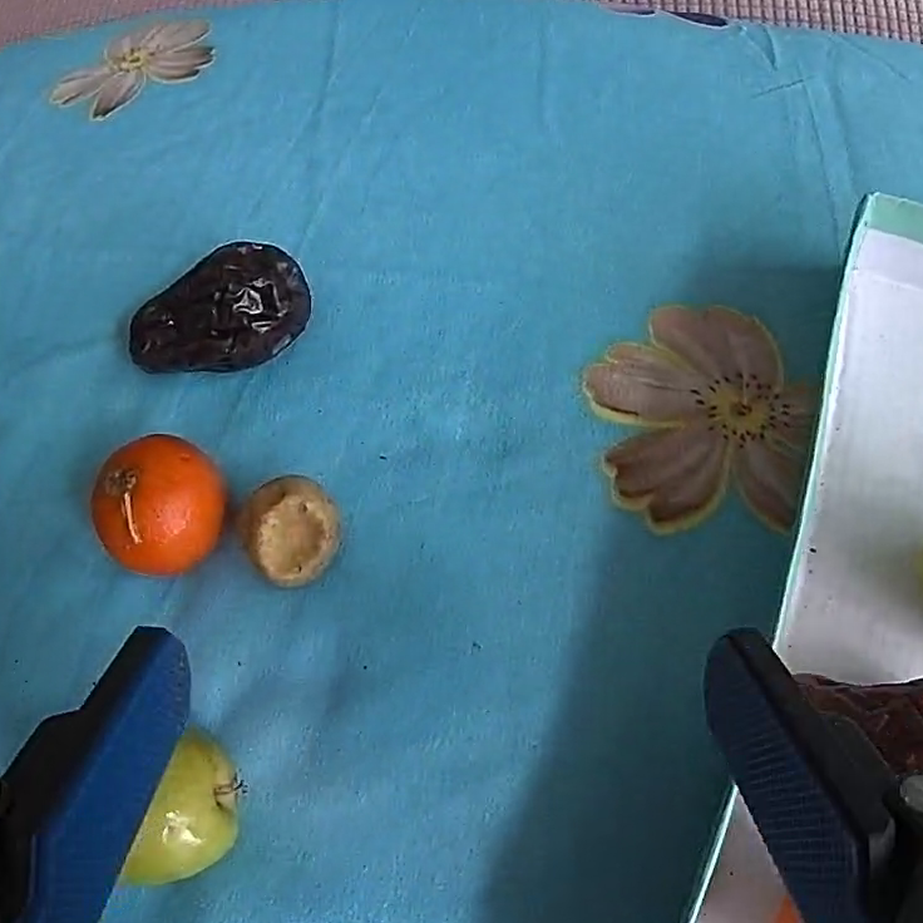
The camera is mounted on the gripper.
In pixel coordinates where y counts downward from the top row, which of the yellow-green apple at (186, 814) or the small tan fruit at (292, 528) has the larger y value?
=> The yellow-green apple.
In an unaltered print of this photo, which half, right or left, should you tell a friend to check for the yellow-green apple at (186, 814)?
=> Left.
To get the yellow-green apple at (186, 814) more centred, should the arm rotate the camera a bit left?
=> Yes.
